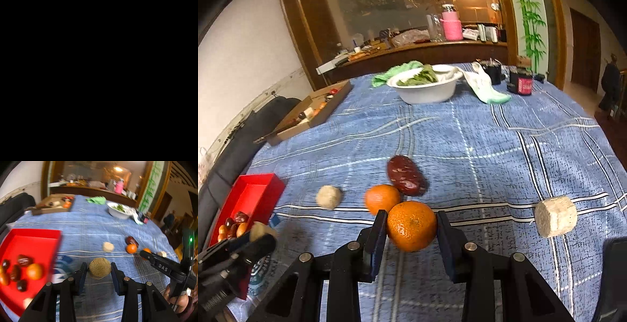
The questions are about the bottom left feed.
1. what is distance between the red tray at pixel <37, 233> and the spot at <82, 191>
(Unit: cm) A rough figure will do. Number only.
78
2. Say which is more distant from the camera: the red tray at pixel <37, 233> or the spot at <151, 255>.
red tray at pixel <37, 233>
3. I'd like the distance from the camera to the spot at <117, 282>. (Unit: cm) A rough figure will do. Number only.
7
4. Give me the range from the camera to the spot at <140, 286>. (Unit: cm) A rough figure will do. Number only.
6
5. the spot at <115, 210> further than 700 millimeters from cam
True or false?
False.
